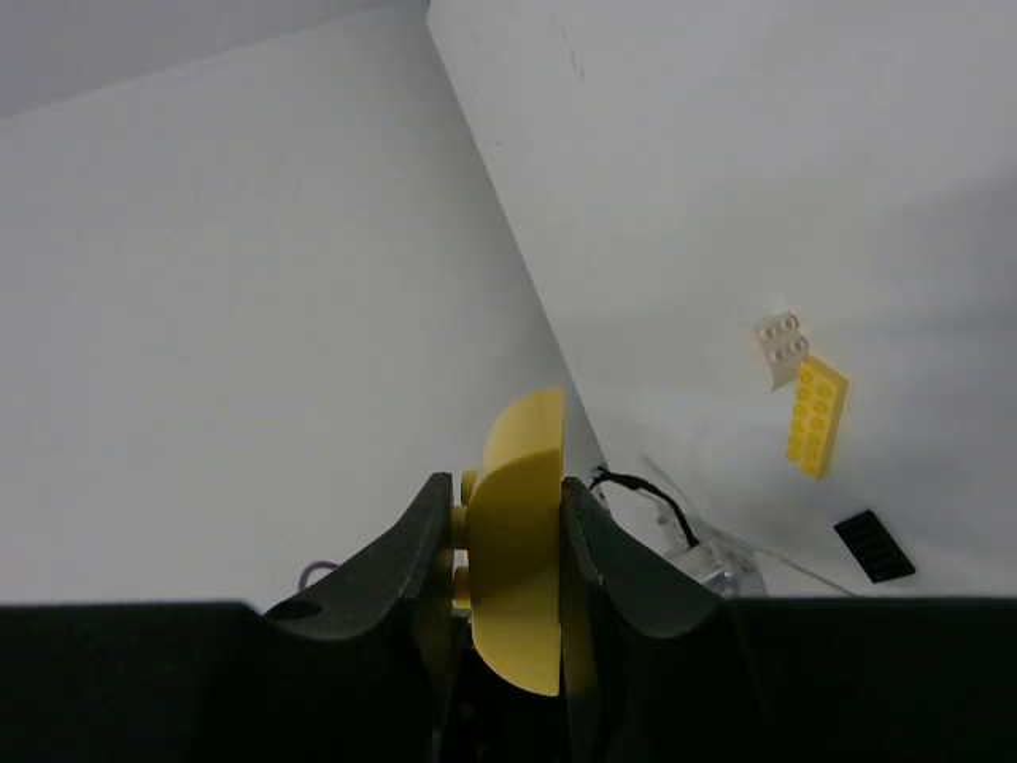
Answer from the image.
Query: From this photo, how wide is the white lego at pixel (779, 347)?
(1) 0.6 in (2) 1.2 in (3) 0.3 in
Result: 2
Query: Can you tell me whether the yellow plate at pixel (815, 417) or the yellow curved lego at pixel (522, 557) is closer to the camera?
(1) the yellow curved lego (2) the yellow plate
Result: 1
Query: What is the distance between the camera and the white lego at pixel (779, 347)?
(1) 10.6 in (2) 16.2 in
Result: 2
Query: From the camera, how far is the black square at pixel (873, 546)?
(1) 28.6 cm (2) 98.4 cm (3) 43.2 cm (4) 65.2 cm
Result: 3
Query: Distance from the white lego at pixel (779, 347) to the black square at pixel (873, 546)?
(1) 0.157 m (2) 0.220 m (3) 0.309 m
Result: 1
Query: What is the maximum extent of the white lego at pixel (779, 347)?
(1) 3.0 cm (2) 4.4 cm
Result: 2
